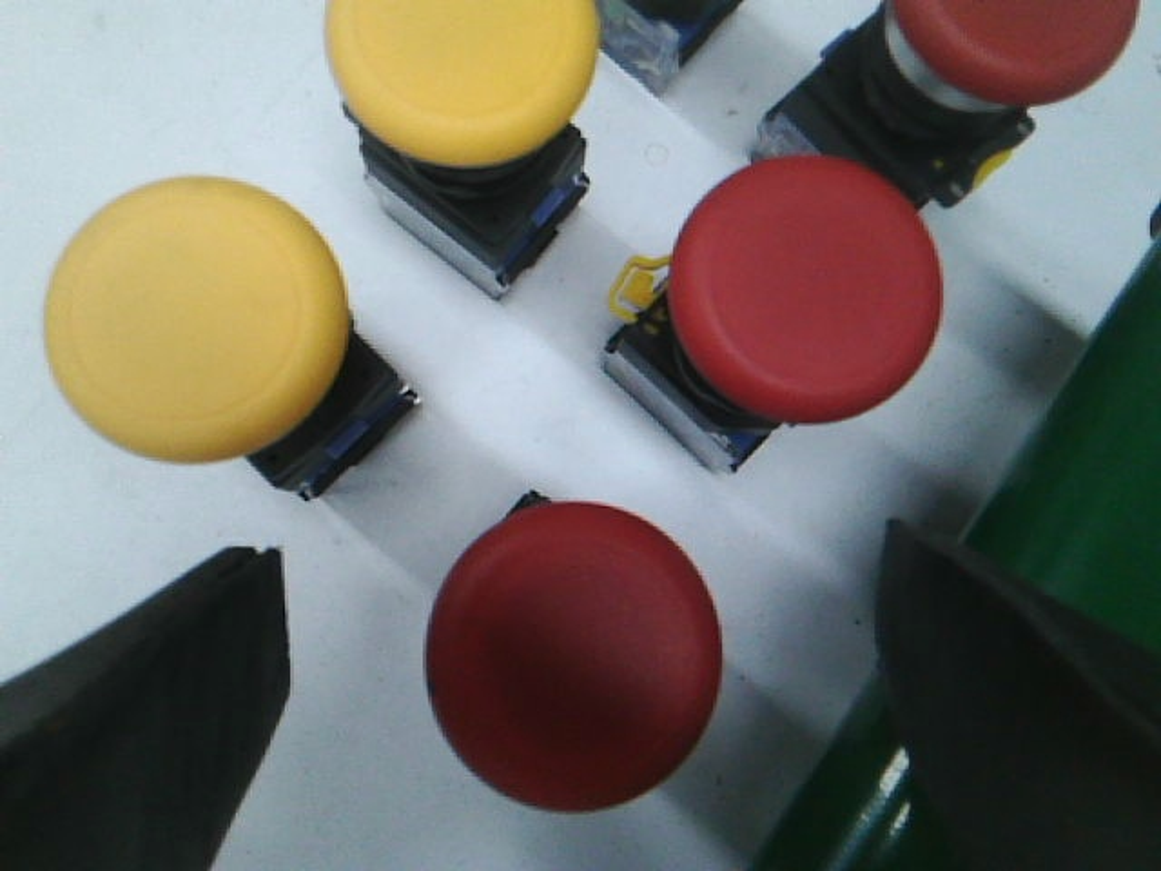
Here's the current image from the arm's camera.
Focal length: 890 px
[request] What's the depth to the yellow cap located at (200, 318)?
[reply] 11.5 cm
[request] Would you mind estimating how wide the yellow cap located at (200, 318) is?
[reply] 3.8 cm
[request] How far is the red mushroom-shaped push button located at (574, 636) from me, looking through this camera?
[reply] 11.3 cm
